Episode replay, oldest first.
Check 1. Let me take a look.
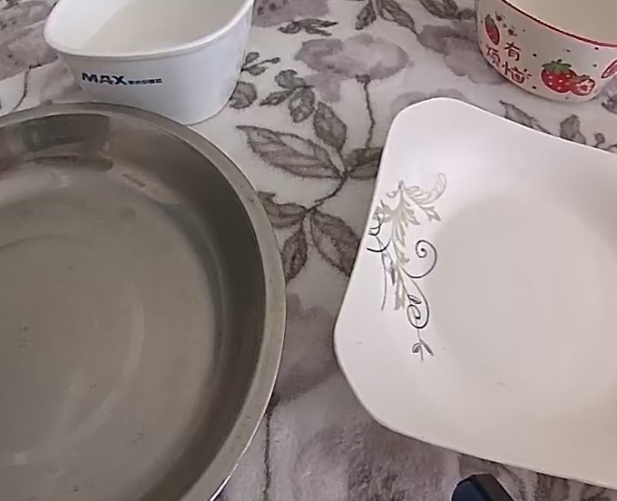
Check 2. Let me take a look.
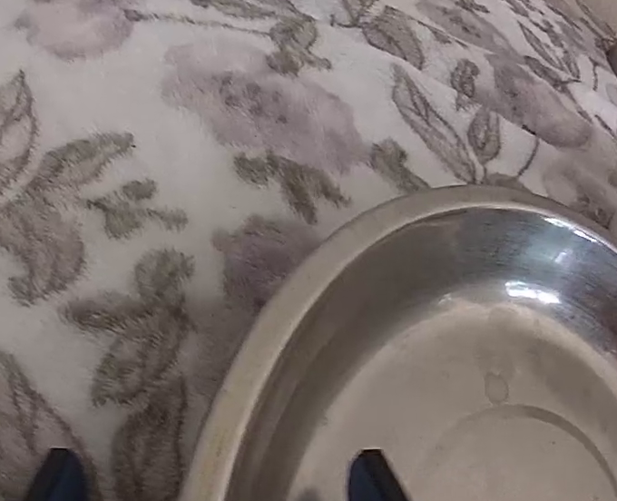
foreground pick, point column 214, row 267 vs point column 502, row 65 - Point column 214, row 267.
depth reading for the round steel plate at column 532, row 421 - 17.0 centimetres.
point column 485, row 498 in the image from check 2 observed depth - 14.9 centimetres.
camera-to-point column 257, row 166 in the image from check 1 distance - 28.0 centimetres.
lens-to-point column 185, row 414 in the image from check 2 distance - 12.8 centimetres.
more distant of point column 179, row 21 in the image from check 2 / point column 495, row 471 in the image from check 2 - Point column 179, row 21 in the image from check 2.
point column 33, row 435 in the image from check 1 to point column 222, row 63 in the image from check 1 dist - 19.8 centimetres.
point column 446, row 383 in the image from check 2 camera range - 16.4 centimetres.
